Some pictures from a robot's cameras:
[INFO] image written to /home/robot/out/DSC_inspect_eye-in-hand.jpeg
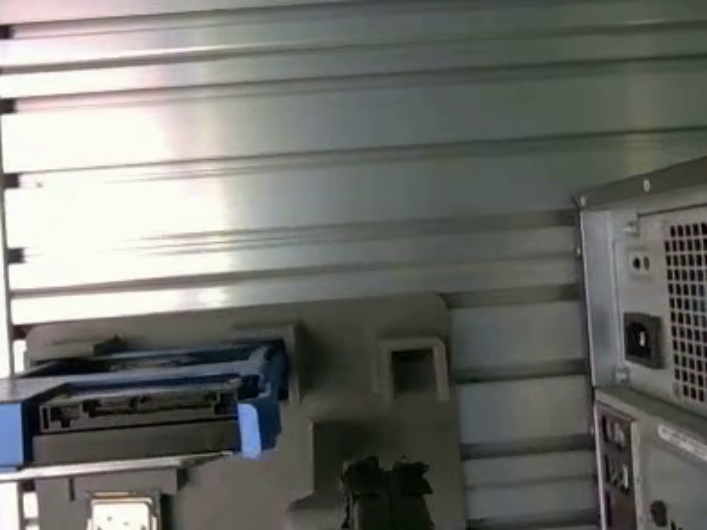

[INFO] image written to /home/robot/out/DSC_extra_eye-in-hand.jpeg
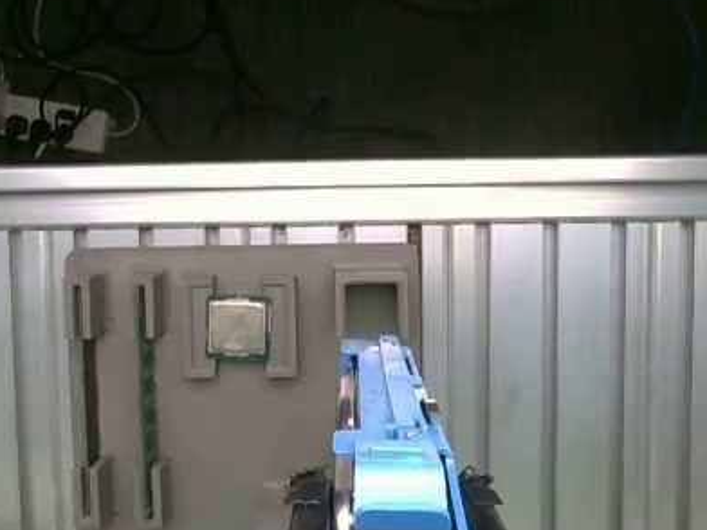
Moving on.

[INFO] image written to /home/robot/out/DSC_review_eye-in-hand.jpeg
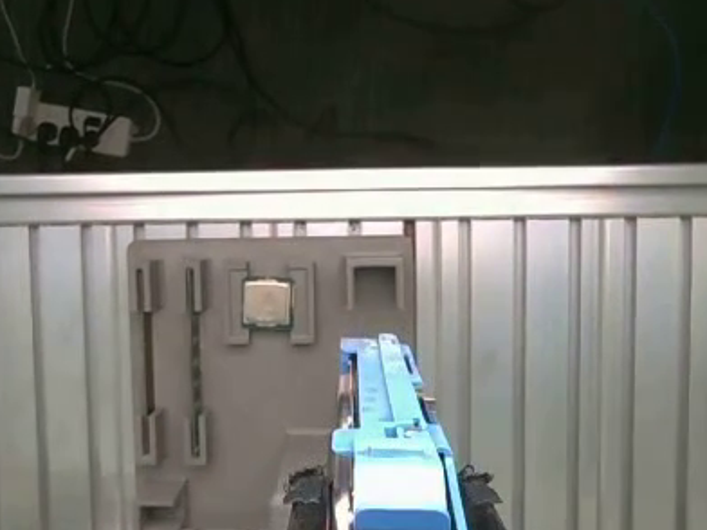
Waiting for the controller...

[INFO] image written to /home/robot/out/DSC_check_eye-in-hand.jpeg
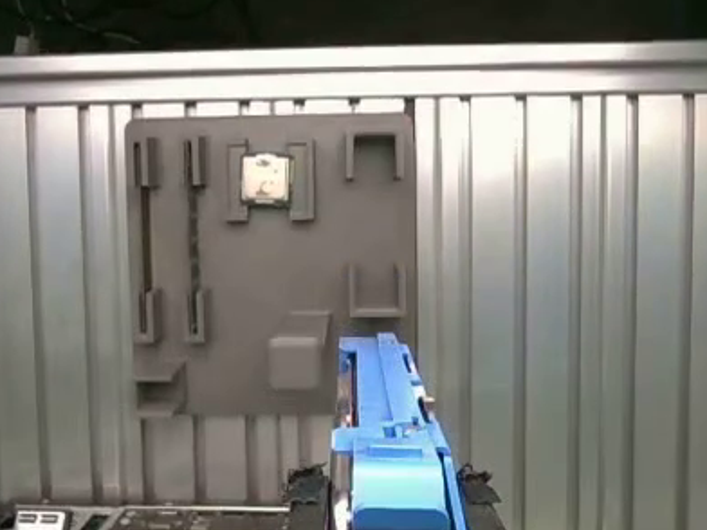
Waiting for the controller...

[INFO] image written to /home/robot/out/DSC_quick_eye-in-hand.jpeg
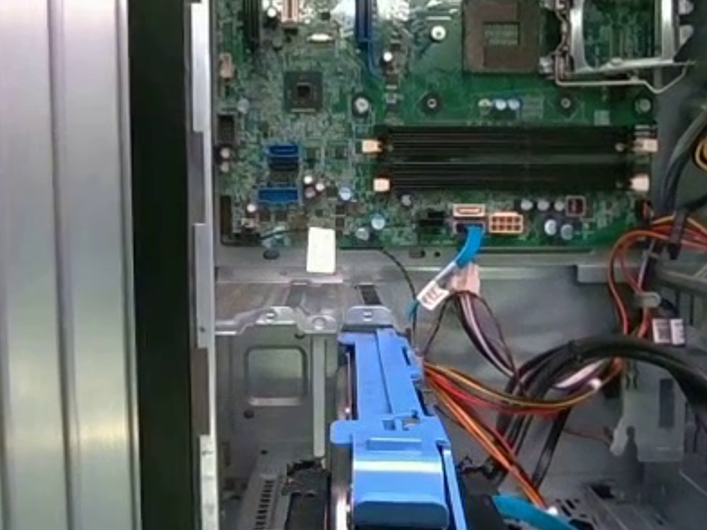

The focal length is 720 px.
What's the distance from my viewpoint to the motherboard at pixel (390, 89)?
Roughly 39.6 cm.

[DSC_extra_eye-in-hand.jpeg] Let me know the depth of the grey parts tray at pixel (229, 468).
42.6 cm, roughly.

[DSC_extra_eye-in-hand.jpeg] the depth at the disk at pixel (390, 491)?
Estimated at 13.1 cm.

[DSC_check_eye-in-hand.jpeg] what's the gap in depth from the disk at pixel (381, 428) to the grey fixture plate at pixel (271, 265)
It's 35.3 cm deeper.

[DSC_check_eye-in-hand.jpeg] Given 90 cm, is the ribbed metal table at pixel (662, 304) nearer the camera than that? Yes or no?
Yes.

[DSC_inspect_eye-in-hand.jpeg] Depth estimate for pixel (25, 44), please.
About 36.6 cm from the camera.

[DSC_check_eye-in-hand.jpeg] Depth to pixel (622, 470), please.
It's 53.4 cm away.

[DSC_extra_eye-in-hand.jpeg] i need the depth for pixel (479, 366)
Around 42.9 cm.

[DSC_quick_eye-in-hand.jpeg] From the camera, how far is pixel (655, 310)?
It's 38.7 cm away.

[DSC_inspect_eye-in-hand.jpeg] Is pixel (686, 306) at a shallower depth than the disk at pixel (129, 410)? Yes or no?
No.

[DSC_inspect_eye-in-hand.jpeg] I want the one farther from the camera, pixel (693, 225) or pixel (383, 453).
Pixel (383, 453), I'd say.

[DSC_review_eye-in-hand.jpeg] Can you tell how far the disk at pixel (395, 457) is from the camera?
It's roughly 14.4 cm from the lens.

